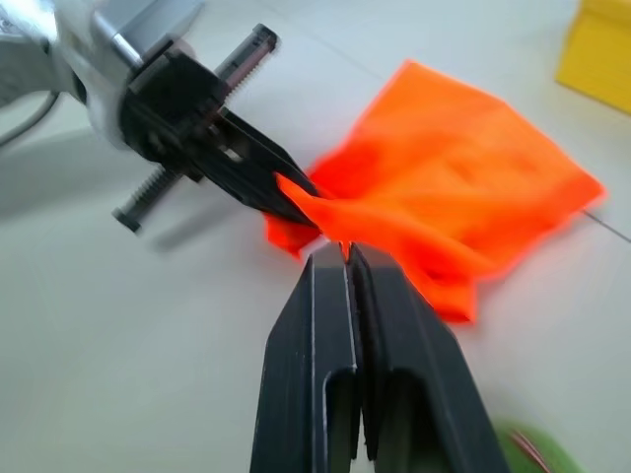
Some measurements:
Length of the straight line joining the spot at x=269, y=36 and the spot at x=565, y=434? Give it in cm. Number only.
22.7
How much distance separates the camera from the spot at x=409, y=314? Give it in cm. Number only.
6.6
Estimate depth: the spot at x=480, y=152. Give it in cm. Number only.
22.6
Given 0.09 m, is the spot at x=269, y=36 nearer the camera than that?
No.
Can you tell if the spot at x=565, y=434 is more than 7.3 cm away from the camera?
Yes.
